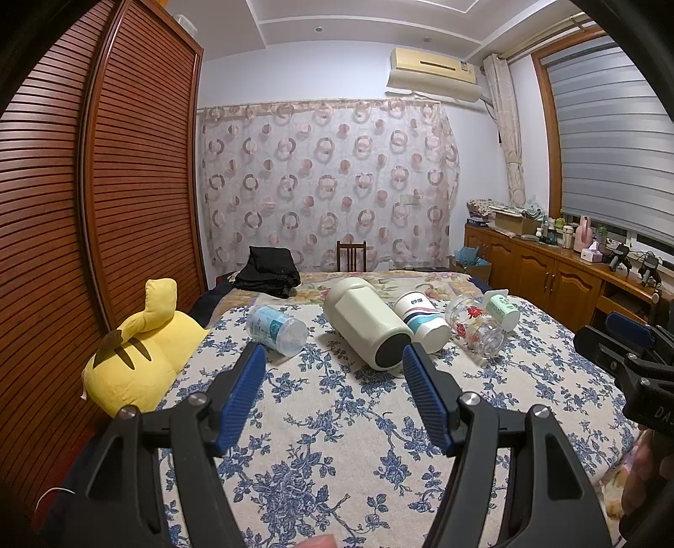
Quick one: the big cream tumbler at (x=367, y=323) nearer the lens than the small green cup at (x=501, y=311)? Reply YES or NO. YES
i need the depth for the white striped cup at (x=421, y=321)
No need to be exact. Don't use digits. thirty-four centimetres
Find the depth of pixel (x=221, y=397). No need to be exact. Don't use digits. seven centimetres
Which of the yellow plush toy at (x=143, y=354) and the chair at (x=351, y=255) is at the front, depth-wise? the yellow plush toy
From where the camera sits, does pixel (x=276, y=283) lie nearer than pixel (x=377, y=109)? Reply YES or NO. YES
